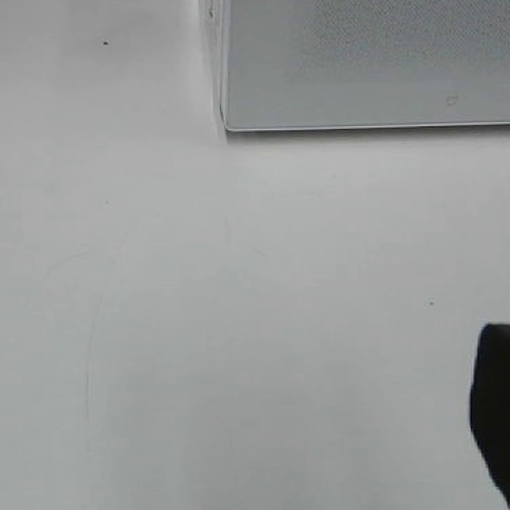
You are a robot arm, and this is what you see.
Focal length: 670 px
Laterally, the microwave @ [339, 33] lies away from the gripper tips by 9.4 cm right.
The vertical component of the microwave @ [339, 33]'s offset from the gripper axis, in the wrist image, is 3.7 cm up.
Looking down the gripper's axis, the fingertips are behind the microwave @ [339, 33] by 39.3 cm.
